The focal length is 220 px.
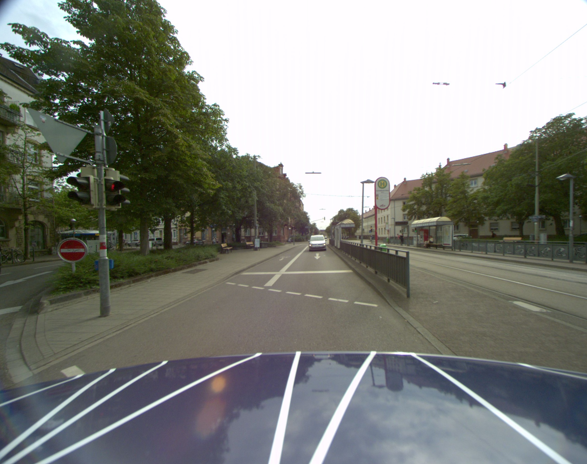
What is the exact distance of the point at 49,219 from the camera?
23260 mm

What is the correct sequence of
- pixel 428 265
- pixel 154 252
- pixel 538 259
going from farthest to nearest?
pixel 154 252, pixel 538 259, pixel 428 265

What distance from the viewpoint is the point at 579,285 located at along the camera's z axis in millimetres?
6168

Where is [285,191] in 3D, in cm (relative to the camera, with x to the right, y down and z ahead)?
(-117, -597, 3328)

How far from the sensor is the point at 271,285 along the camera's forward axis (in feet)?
25.1

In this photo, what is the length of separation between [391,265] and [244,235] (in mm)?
46027

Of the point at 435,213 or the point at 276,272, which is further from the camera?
the point at 435,213

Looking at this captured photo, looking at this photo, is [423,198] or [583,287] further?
[423,198]

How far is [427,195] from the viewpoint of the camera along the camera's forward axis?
44.4 m

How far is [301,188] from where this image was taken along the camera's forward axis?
35.3m

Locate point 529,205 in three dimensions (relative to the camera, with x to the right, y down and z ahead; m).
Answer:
(27.97, -3.12, 25.73)

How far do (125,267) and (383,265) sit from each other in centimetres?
822

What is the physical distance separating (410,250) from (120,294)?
834 inches

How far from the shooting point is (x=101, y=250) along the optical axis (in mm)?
4619

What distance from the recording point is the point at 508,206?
24806 mm

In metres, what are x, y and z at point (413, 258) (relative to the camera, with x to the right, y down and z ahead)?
(7.51, 1.69, 13.61)

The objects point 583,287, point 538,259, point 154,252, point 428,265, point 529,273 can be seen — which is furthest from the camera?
point 154,252

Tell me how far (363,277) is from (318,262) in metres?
5.70

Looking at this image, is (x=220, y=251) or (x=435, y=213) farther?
(x=435, y=213)

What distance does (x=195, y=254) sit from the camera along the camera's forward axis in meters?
12.3

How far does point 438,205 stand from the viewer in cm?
4157

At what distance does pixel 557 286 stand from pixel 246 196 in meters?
18.9

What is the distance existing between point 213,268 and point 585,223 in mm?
52244
